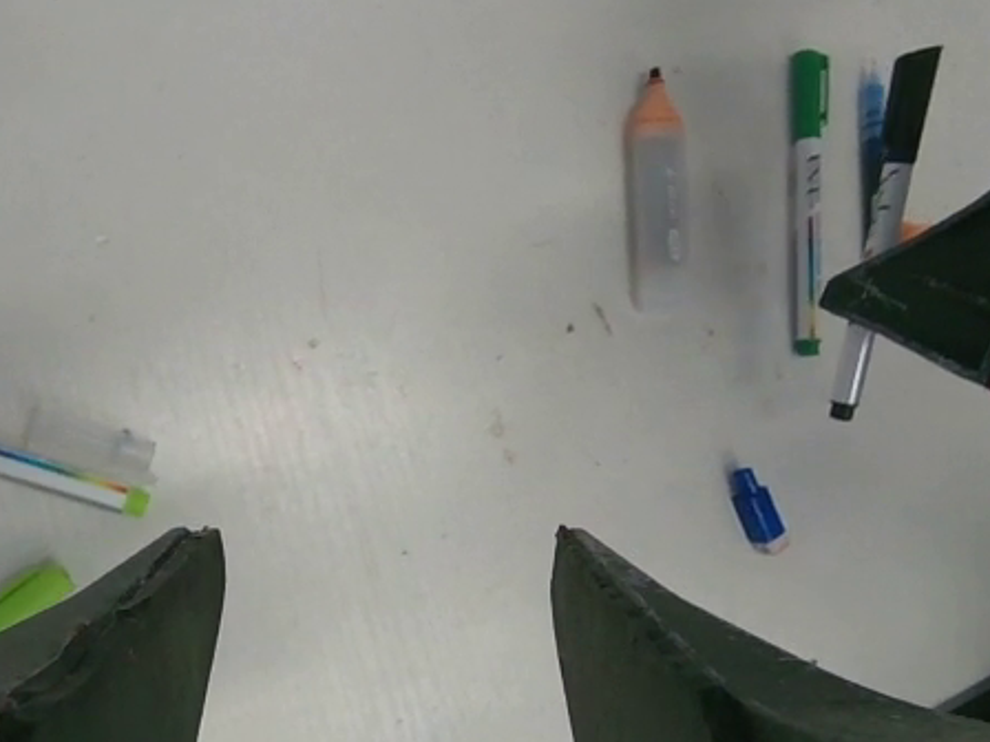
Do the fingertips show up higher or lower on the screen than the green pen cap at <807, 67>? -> Lower.
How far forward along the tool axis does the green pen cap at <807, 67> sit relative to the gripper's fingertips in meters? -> About 0.304 m.
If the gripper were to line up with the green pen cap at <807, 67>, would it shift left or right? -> Right.
